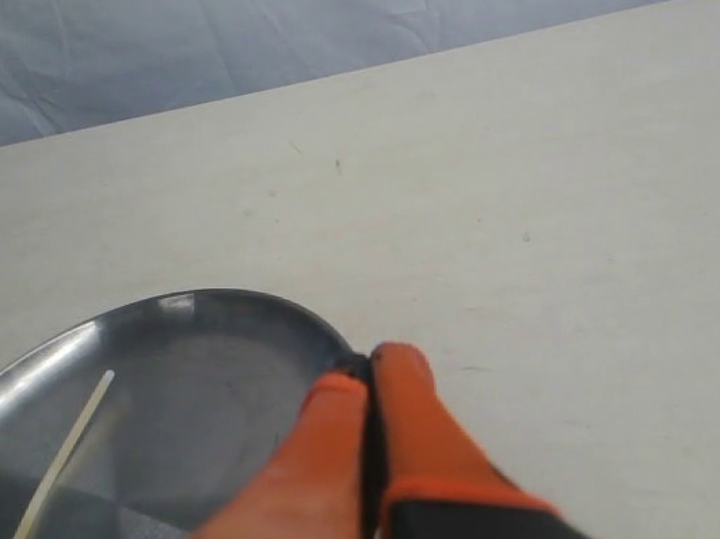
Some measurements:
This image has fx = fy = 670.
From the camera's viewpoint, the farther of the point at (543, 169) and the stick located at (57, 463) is the point at (543, 169).
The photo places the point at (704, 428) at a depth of 11.8 in.
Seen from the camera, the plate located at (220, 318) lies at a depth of 16.2 in.
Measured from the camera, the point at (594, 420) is 12.4 in away.
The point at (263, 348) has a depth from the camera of 15.3 in.
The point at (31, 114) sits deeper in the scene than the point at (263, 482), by 29.8 in.
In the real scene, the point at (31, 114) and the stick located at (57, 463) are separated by 24.1 in, point to point.
